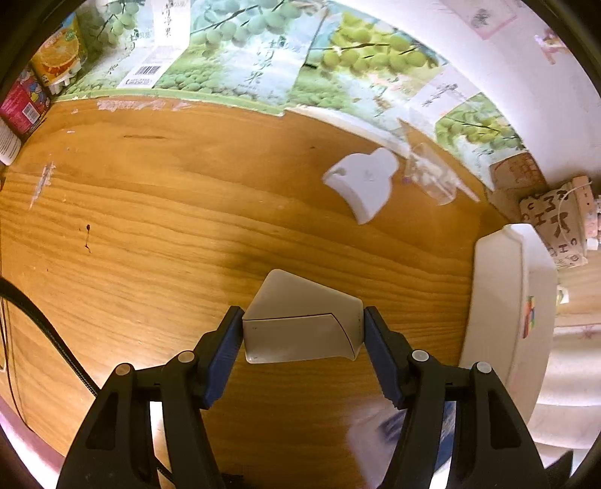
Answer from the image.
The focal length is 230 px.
dist the white wedge-shaped box at column 300, row 324 to the wooden desk at column 169, row 226? [cm]
Answer:
13
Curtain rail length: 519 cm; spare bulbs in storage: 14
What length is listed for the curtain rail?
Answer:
The curtain rail is listed as 519 cm long.
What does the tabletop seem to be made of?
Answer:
Wood, or a wood-look finish.
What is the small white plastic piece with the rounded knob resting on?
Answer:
It is resting on the wooden tabletop.
how far between point column 351, row 324 and point column 257, row 389
[cm]
Answer:
10
Is point column 169, row 249 less than 32 cm out from the lens? Reply YES or NO.
Answer:
YES
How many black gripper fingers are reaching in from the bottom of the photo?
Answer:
There are two black gripper fingers.
In this picture, how far from the camera is the wooden desk at column 169, row 226? [cm]
Answer:
16
